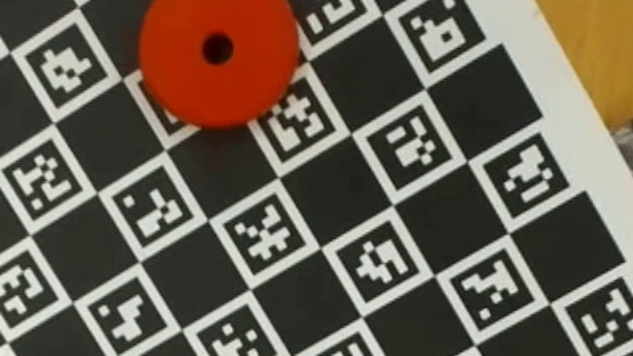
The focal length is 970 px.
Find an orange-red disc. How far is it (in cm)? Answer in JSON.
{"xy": [219, 37], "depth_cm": 22.4}
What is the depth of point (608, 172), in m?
0.228
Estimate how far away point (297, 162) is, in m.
0.234
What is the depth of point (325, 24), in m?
0.229
